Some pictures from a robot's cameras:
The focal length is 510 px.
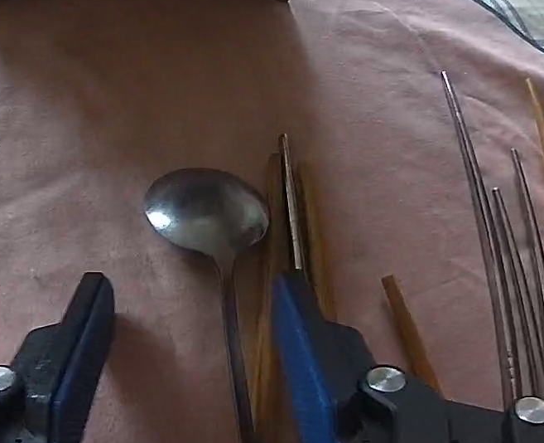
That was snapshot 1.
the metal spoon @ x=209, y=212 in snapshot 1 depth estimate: 138 mm
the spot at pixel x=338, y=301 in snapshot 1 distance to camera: 147 mm
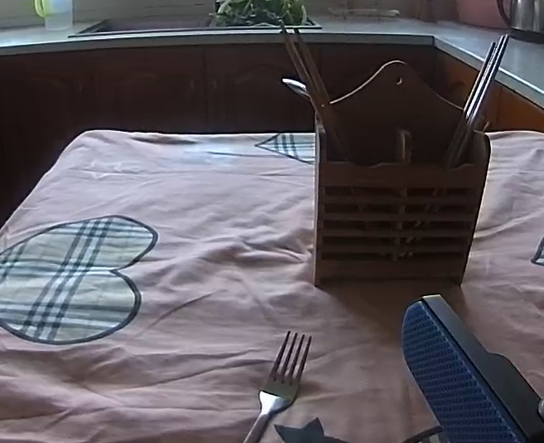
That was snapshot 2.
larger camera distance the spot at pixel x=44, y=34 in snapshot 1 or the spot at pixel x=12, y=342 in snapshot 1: the spot at pixel x=44, y=34 in snapshot 1
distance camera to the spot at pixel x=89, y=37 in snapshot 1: 157 mm
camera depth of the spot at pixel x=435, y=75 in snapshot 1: 206 mm
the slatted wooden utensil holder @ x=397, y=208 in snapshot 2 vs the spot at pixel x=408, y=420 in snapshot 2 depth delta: 105 mm
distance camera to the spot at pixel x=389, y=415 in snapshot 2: 316 mm
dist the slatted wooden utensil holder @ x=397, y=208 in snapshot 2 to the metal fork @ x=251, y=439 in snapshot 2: 219 mm
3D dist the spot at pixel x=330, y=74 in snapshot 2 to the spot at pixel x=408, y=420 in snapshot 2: 1303 mm
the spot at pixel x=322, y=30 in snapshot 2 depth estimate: 1447 mm
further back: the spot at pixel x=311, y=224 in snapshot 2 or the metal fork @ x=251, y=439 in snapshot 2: the spot at pixel x=311, y=224 in snapshot 2
